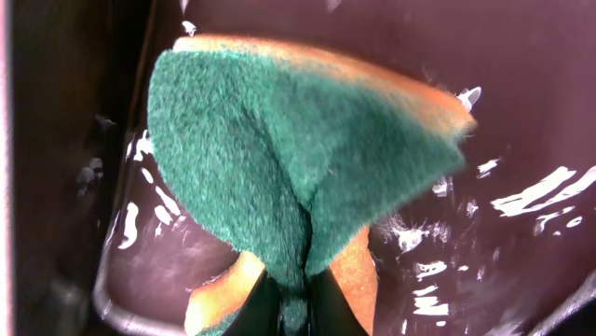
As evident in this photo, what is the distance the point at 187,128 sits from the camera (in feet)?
0.28

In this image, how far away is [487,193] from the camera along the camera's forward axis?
3.87 inches

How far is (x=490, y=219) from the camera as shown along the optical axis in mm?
102

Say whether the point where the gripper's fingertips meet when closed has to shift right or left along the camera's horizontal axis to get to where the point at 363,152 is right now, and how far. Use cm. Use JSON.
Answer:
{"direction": "right", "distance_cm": 1.9}

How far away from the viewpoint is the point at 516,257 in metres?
0.11

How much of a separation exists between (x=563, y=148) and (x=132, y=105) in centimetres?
13.0

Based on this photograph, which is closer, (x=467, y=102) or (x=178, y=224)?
(x=467, y=102)

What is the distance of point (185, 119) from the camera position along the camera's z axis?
8.5cm

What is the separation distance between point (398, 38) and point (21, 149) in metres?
0.09

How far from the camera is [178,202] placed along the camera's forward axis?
0.345 ft

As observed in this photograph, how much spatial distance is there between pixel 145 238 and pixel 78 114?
5.6 centimetres

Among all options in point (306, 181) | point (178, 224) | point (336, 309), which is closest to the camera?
point (336, 309)

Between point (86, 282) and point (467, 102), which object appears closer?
point (467, 102)

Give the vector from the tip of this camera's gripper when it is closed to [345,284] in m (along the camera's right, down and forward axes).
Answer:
(0.017, 0.005, 0.006)

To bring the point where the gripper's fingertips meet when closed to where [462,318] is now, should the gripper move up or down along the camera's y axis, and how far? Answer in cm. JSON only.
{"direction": "down", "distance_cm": 2.8}

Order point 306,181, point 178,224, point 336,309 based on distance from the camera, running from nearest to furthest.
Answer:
point 336,309
point 306,181
point 178,224

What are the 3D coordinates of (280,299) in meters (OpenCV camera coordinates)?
(-0.005, 0.034, 0.078)

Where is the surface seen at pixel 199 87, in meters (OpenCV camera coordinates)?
(-0.027, -0.022, 0.082)

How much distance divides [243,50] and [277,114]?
1.9cm

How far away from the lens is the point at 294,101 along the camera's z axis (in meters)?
0.08

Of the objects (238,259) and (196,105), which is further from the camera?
(238,259)

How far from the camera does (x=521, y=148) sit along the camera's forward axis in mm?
91

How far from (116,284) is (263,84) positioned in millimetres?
104

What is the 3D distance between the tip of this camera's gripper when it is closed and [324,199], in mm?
29

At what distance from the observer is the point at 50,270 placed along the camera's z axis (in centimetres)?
8.9

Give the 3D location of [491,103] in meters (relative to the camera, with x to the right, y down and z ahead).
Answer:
(0.055, -0.019, 0.086)

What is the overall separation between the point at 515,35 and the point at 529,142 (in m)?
0.03
